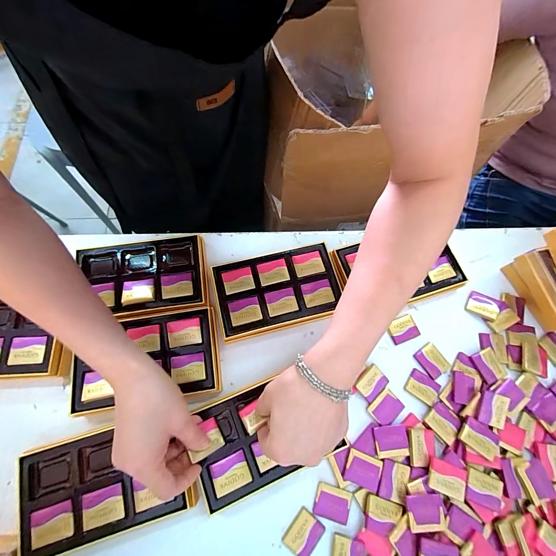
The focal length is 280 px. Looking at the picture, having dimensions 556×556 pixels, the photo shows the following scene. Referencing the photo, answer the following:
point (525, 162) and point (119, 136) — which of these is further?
point (525, 162)

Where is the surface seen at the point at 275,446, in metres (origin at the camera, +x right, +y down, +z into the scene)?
(-0.002, 0.144, 0.241)

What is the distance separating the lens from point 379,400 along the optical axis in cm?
35.8

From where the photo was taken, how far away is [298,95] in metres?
0.416

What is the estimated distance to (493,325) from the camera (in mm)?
395

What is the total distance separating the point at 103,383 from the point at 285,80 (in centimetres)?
48.7

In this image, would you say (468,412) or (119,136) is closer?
(468,412)

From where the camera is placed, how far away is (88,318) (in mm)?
258

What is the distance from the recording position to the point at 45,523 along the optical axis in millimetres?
282

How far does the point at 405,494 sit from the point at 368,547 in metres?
0.067

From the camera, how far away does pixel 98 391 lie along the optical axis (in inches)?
12.90

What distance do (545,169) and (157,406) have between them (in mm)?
848

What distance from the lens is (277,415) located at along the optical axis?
0.243m

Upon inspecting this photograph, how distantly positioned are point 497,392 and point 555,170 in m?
0.536

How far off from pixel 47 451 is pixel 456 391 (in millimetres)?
487

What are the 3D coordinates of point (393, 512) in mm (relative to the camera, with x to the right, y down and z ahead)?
(129, 260, 313)

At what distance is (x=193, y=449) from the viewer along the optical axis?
0.282 meters

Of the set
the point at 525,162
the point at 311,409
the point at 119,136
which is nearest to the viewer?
the point at 311,409

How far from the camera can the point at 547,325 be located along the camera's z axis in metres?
0.369

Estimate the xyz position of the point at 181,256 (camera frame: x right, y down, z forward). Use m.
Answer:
(-0.133, -0.029, 0.388)

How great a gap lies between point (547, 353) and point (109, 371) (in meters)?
0.542

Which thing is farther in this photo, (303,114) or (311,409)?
(303,114)

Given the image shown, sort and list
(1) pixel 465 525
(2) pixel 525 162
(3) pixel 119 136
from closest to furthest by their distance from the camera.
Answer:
(1) pixel 465 525
(3) pixel 119 136
(2) pixel 525 162
